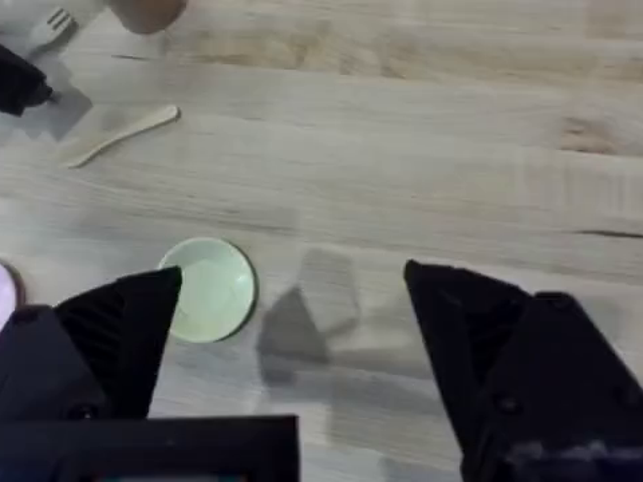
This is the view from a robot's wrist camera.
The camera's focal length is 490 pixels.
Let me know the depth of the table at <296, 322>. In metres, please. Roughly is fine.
around 0.37 metres
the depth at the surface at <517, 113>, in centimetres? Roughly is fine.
around 38 centimetres
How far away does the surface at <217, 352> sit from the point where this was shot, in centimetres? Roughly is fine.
around 37 centimetres
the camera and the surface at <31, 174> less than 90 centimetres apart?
yes
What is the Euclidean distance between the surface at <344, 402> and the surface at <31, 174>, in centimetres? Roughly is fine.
around 32 centimetres
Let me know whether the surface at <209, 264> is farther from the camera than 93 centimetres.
no
